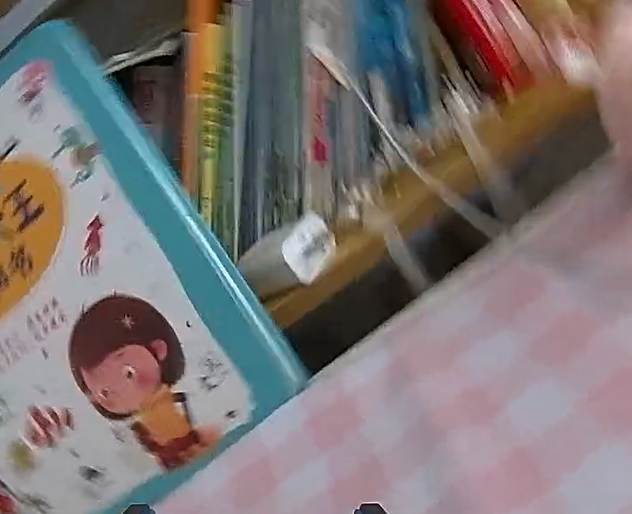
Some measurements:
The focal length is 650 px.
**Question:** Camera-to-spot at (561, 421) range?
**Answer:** 8.4 in.

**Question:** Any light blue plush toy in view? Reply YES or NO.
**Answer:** NO.

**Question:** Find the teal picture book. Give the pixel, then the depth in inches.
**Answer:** (61, 296), 14.6 in

